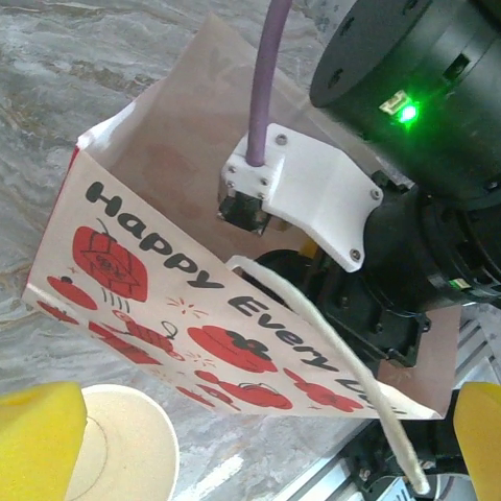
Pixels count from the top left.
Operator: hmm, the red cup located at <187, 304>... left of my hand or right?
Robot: Red cup not visible.
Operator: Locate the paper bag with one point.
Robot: <164, 313>
